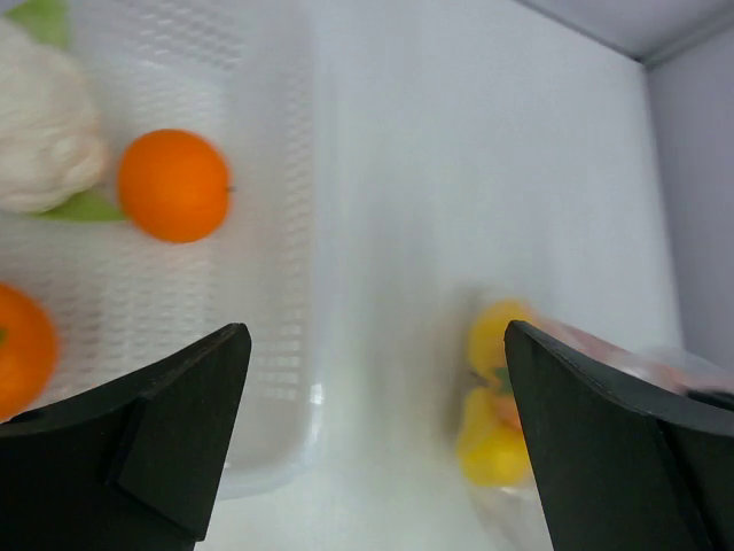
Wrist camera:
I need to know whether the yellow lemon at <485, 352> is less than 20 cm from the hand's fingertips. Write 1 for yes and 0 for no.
0
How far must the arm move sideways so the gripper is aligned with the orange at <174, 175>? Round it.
13 cm to the left
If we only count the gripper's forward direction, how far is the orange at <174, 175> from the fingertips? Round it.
15 cm
